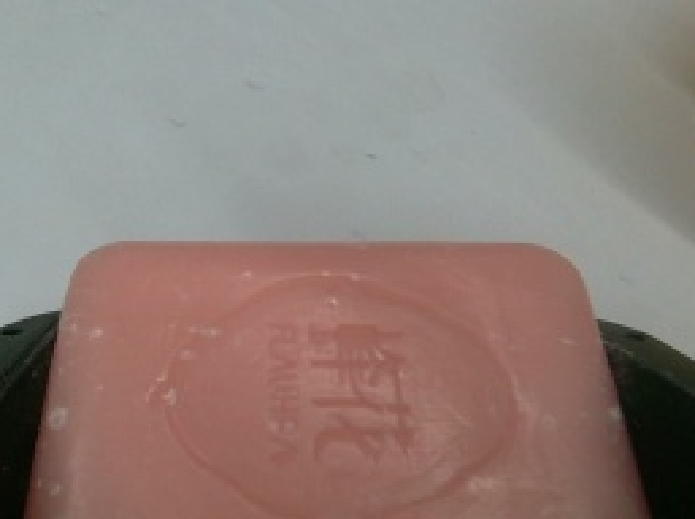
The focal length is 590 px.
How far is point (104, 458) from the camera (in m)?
0.070
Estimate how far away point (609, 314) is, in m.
0.117
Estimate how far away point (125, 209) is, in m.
0.133
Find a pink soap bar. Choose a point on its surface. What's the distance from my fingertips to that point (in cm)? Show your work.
Where the fingertips would meet: at (310, 358), depth ≈ 11.2 cm
Pink soap bar: at (333, 458), depth ≈ 6.9 cm
Forward = object depth - fingertip depth = 6.9 - 11.2 = -4.3 cm
Right of the fingertips ≈ -0.1 cm
Down from the fingertips ≈ 0.9 cm
Total distance = √(forward² + right² + down²) = √((-4.3)² + (-0.1)² + 0.9²) = 4.4 cm
